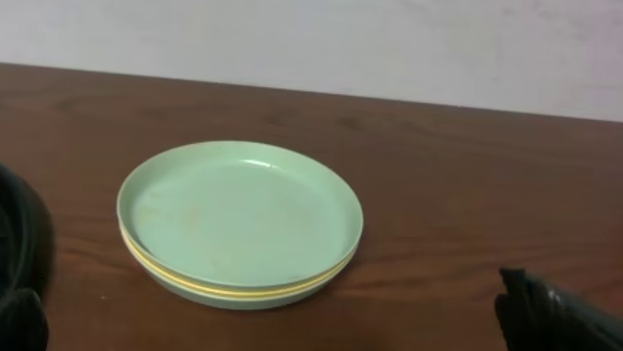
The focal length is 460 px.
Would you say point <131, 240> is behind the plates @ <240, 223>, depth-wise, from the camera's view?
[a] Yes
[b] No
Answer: b
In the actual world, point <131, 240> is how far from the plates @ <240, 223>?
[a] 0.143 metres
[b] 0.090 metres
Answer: b
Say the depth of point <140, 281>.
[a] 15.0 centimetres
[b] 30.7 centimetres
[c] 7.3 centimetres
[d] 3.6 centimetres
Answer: b
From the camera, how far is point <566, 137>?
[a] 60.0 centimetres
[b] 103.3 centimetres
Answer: a
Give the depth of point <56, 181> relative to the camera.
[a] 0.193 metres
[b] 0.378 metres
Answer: b
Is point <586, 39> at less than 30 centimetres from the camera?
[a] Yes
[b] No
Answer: b
